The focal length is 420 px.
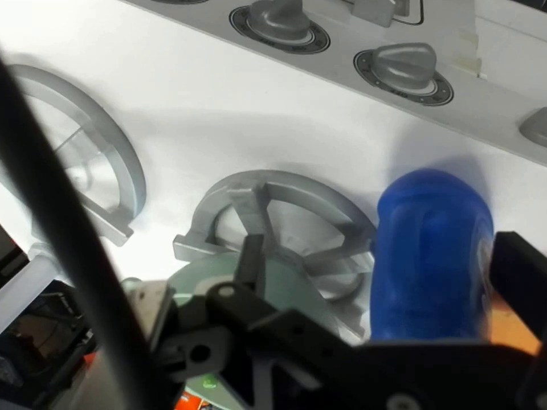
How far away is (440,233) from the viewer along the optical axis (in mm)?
167

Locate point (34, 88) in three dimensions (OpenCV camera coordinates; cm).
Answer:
(-13.7, -6.7, 25.1)

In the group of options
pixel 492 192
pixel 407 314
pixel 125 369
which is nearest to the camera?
pixel 125 369

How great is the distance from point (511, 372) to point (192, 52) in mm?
196

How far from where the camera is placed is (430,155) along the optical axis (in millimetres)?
202

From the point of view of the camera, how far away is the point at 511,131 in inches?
7.96

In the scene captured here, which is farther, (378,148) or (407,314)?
(378,148)

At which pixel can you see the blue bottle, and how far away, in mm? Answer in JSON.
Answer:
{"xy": [431, 256], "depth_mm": 162}

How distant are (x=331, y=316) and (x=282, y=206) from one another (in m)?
0.076

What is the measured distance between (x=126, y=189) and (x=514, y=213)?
233 mm

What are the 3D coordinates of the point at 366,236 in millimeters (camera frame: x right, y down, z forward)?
(52, 18, 233)

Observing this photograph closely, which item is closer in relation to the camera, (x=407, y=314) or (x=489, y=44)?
(x=407, y=314)

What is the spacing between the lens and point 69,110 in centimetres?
25.5

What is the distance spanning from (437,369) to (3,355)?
164.1 centimetres

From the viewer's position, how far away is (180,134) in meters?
0.252

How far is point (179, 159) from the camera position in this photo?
0.264 m

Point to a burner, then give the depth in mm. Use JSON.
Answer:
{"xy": [255, 213], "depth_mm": 239}

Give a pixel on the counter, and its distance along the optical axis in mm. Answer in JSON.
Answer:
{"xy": [168, 86], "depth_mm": 233}

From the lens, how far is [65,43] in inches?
9.40

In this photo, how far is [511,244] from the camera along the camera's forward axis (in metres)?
0.142
